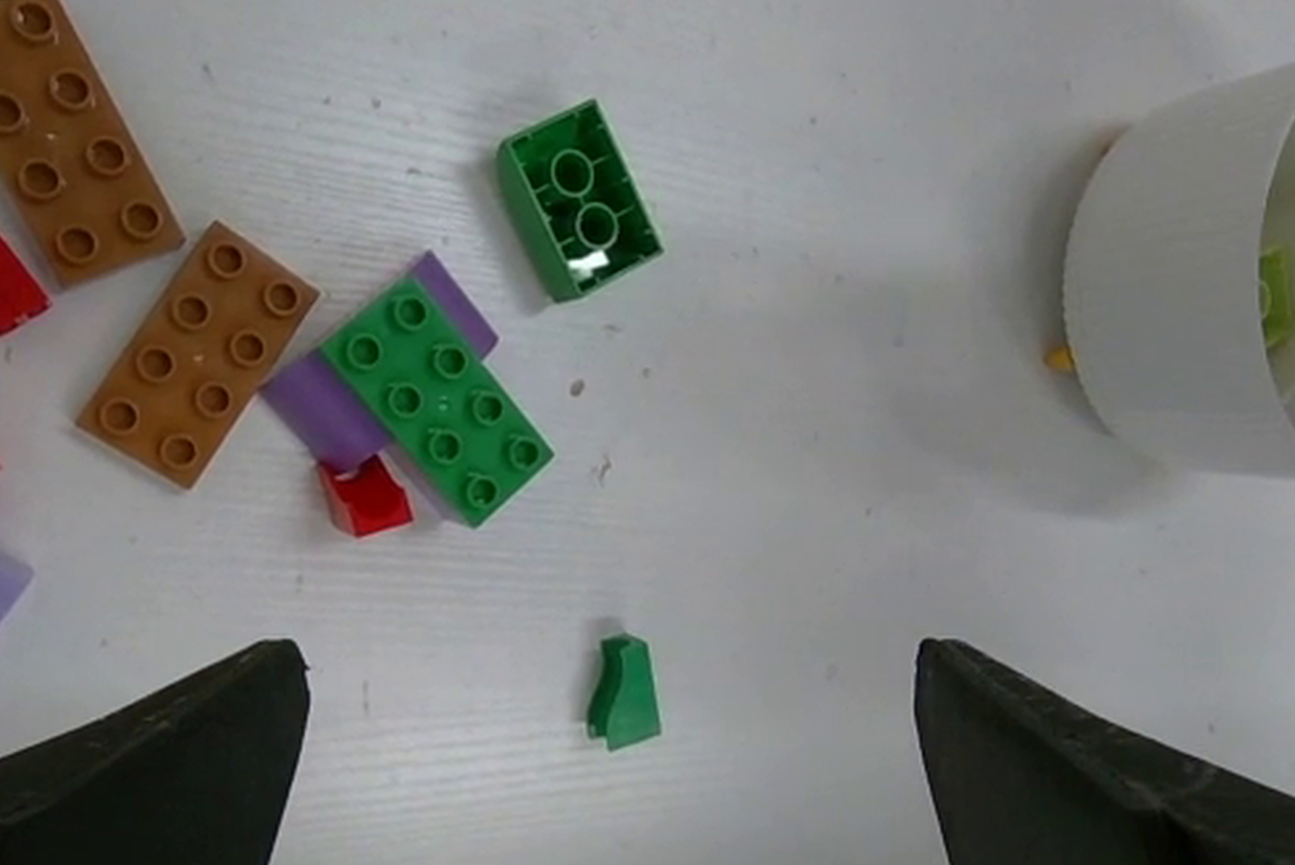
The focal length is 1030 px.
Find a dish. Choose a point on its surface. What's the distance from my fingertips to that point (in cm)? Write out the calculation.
Where the fingertips would meet: pixel (602, 663), depth ≈ 14.9 cm
Dish: pixel (1188, 274), depth ≈ 33.9 cm
Ahead = object depth - fingertip depth = 33.9 - 14.9 = 19.0 cm
Right of the fingertips ≈ 18.7 cm
Down from the fingertips ≈ -10.8 cm
Distance = √(ahead² + right² + down²) = √(19.0² + 18.7² + (-10.8)²) = 28.8 cm
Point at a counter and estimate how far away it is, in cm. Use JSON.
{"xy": [847, 169], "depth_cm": 35.8}
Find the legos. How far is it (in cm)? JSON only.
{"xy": [439, 398], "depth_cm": 27.4}
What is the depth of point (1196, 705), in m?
0.483
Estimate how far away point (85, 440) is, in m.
0.262
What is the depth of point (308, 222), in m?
0.280
